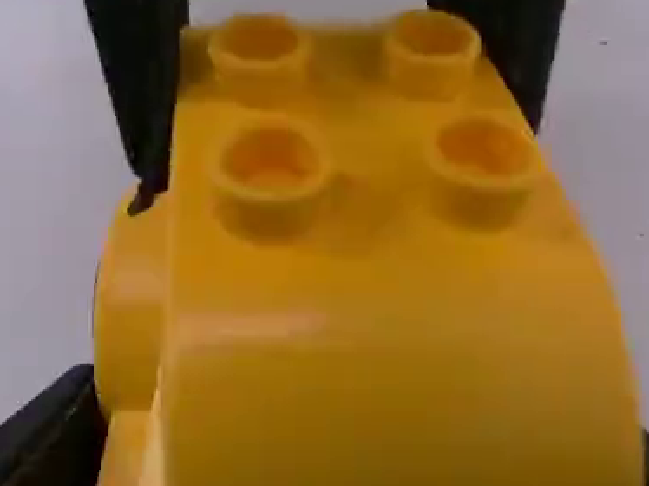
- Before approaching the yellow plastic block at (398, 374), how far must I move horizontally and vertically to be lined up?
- 0.6 cm right and 3.4 cm up.
